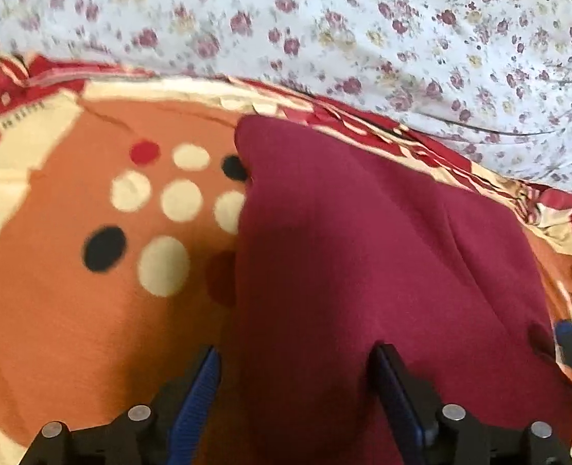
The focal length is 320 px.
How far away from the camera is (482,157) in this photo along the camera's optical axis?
44.3cm

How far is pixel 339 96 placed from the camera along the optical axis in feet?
1.246

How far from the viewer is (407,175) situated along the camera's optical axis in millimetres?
177

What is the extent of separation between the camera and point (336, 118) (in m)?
0.356

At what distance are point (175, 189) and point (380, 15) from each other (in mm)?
349

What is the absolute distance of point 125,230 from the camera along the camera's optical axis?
0.175 m

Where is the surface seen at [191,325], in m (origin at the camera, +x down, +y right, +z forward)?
(0.046, -0.049, 0.151)

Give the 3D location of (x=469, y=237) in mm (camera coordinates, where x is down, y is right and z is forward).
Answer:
(0, 105, 161)

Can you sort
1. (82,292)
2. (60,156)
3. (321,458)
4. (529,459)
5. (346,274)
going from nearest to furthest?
(529,459), (321,458), (346,274), (82,292), (60,156)

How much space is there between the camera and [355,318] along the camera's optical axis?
113mm

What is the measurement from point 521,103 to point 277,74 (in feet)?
1.366

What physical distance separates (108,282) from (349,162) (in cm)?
14.4

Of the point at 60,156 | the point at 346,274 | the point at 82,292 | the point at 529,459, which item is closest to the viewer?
the point at 529,459

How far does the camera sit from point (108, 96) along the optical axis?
280 mm

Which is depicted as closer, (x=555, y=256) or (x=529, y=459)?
(x=529, y=459)

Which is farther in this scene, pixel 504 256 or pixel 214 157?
pixel 214 157

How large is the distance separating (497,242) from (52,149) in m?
0.332

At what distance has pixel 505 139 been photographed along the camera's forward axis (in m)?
0.424

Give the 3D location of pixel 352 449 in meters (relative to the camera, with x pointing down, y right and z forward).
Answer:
(0.077, 0.023, 0.092)

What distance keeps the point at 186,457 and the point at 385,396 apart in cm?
6.6

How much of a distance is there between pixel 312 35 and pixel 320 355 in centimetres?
36.1

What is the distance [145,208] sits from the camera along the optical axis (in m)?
0.190

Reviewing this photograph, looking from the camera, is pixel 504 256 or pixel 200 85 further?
pixel 200 85
